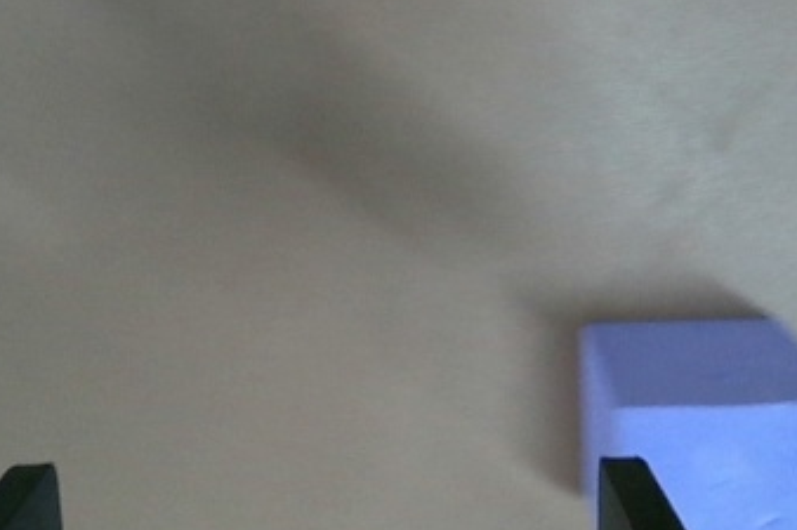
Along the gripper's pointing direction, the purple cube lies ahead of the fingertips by 0.059m.
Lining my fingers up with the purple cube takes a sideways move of 0.100m right.
